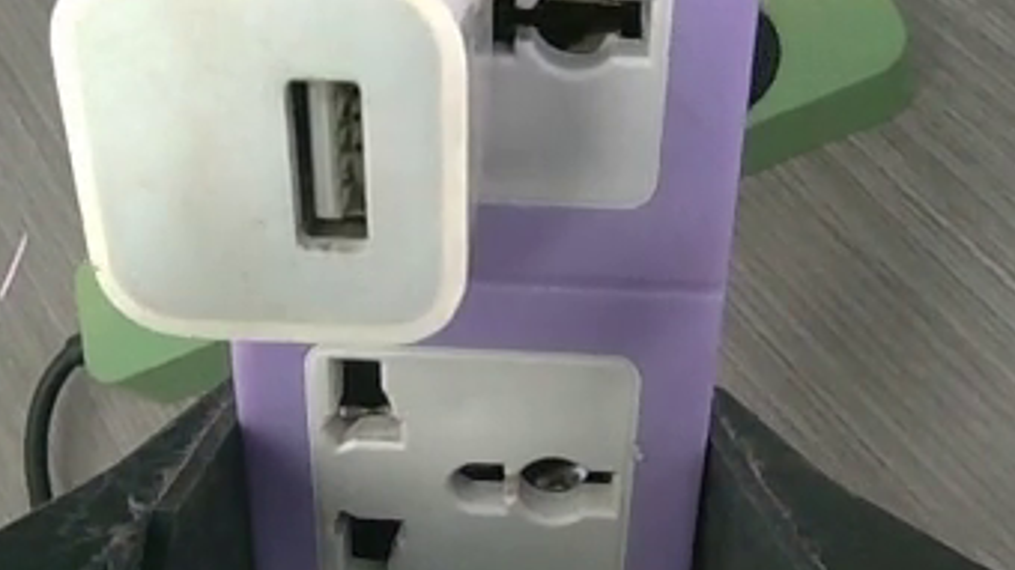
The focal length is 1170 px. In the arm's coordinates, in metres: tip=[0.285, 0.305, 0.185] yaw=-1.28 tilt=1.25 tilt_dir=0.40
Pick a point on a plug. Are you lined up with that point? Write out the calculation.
Plug: at (273, 55)
Spot straight below the gripper: (484, 411)
Error right in the picture ≈ 0.014 m, ignoring height (the point only appears left of the landing spot because of the viewpoint)
Error up in the picture ≈ 0.004 m
Picture right, in the arm's axes = (cos(yaw), sin(yaw)) = (cos(-1.28), sin(-1.28)) = (0.287, -0.958)
Picture up, in the arm's axes = (-sin(yaw), cos(yaw)) = (0.958, 0.287)
Move = error right × picture right + error up × picture up = 0.014 × (0.287, -0.958) + 0.004 × (0.958, 0.287) = (0.008, -0.012) m
New position = tip + move = (0.285, 0.305) + (0.008, -0.012) = (0.293, 0.293) m
Length of the move = √(0.008² + (-0.012)²) = 0.014 m
Lined up (within 0.02 m)? 0.014 < 0.02, so yes
